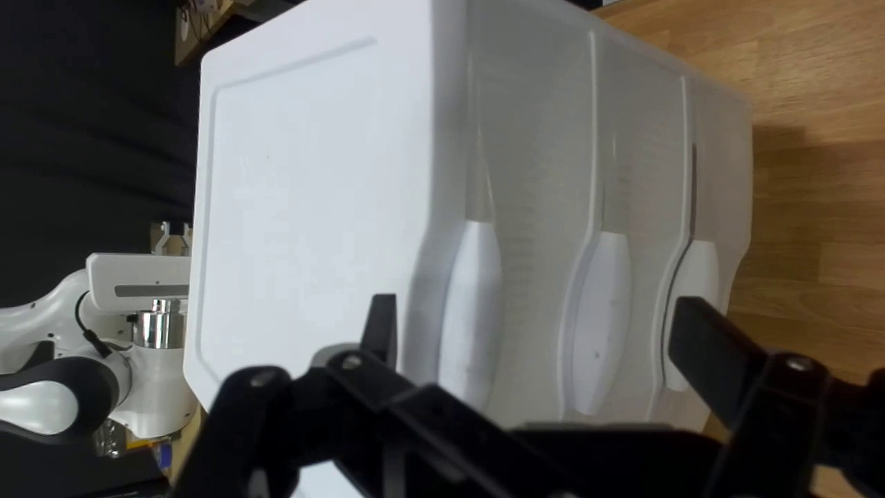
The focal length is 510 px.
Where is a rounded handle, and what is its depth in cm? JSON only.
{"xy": [471, 312], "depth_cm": 18.0}
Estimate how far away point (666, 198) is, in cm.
25.9
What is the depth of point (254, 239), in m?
0.331
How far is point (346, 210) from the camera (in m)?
0.230
